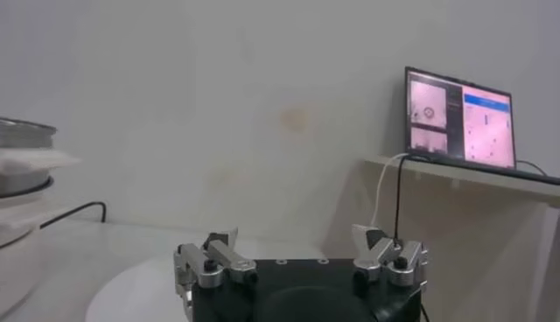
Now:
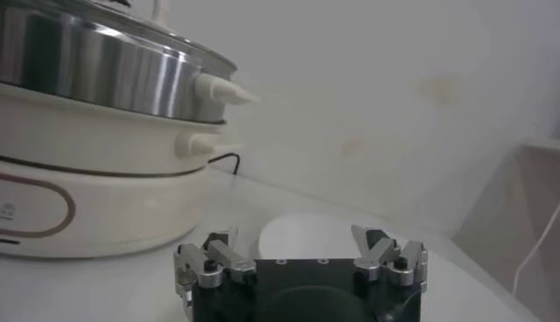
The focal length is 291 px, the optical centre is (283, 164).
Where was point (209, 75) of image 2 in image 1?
[1, 149]
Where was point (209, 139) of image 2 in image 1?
[8, 214]
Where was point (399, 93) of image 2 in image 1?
[257, 126]
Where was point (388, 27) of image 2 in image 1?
[240, 68]
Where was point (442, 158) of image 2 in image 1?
[302, 179]
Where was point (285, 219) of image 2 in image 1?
[138, 268]
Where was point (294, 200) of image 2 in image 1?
[166, 240]
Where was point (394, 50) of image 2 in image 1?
[247, 88]
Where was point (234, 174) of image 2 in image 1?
[101, 222]
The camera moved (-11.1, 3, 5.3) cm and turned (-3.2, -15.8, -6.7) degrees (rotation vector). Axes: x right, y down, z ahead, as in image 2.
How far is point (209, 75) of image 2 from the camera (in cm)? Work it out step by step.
Same point in image 1: (1, 149)
Lens distortion: small
With the camera's turn undone = (1, 149) rotated by (3.2, 15.8, 6.7) degrees = (129, 114)
Shift in x = 129 - 209 = -80 px
Pixels from centre = 129 - 283 = -154 px
Depth = (focal length * move right - pixels from centre * move ahead) / shift = (291 * (-11.1) - (-154) * 5.3) / (-80) = (-3230.1 - (-816.2)) / (-80) = -2413.9 / (-80) = 30.2 cm
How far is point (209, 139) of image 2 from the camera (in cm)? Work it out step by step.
Same point in image 1: (8, 214)
Lens distortion: small
With the camera's turn undone = (8, 214) rotated by (3.2, 15.8, 6.7) degrees = (130, 168)
Shift in x = 130 - 209 = -79 px
Pixels from centre = 130 - 283 = -153 px
Depth = (focal length * move right - pixels from centre * move ahead) / shift = (291 * (-11.1) - (-153) * 5.3) / (-79) = (-3230.1 - (-810.9)) / (-79) = -2419.2 / (-79) = 30.6 cm
